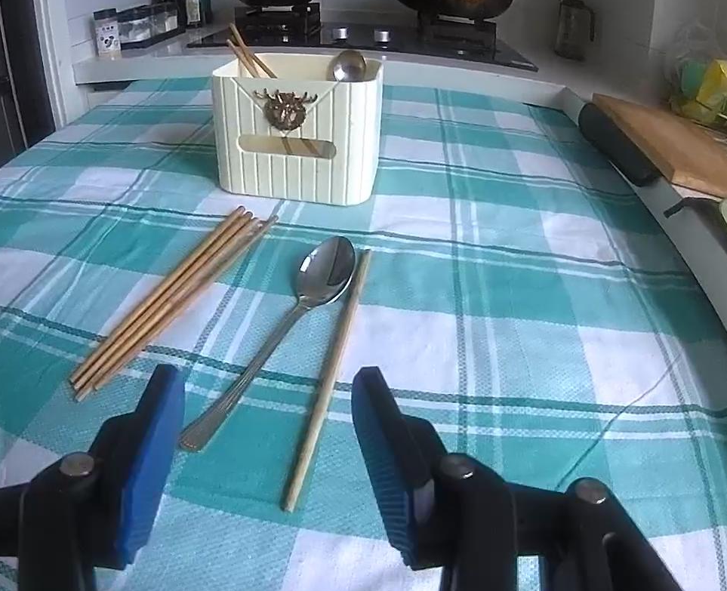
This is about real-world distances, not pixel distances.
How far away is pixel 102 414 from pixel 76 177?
1.186 feet

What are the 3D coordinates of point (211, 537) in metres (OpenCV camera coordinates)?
(-0.067, 0.120, 0.196)

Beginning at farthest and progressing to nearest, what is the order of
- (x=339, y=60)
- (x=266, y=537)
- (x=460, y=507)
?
(x=339, y=60) → (x=266, y=537) → (x=460, y=507)

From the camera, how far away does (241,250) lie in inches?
14.97

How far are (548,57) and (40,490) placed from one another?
4.238 ft

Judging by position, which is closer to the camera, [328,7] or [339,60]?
[339,60]

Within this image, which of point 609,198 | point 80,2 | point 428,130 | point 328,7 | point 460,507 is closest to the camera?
point 460,507

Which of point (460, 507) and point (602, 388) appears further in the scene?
point (602, 388)

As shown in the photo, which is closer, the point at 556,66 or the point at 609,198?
the point at 609,198

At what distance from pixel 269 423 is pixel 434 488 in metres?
0.192

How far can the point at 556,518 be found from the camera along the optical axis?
0.077 metres

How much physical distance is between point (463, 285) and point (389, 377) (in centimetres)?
11.8

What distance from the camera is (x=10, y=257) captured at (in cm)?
34.3

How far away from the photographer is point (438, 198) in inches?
18.92

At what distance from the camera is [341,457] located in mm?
244

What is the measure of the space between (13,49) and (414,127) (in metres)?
0.878

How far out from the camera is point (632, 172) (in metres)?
0.510

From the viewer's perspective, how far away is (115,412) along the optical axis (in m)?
0.243

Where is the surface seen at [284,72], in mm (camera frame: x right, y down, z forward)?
(-84, -255, 484)

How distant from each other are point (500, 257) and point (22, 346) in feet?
1.310

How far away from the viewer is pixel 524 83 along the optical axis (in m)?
0.770

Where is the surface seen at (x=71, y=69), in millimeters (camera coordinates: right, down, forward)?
(-623, -495, 778)

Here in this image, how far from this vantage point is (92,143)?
563 mm
